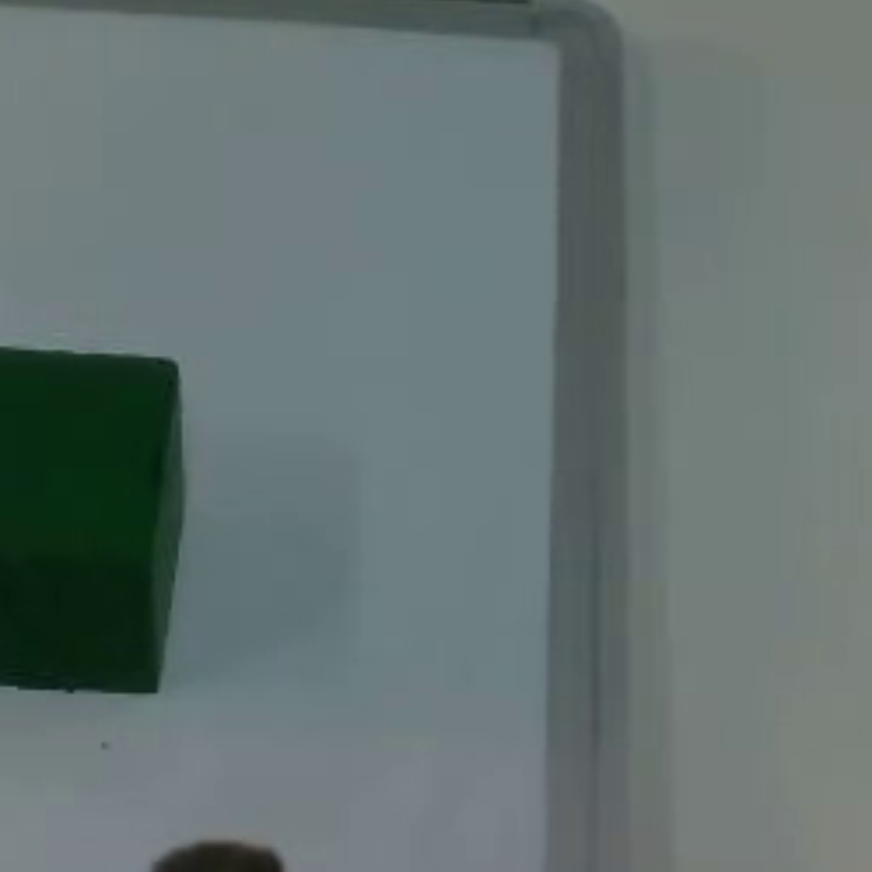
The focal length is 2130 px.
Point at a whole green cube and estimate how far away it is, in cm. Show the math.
Location: (43, 516)
Edge pixels: (26, 688), (50, 353)
Span in the image = sqrt((50 - 26)**2 + (688 - 353)**2) = 336 px
Physical span ~ 6.8 cm
Distance from the camera = focal length * physical span / span in the image = 2130 * 6.8 / 336 = 43.1 cm
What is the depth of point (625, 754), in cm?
42.7
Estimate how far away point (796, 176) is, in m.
0.542
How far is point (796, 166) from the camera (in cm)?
54.5
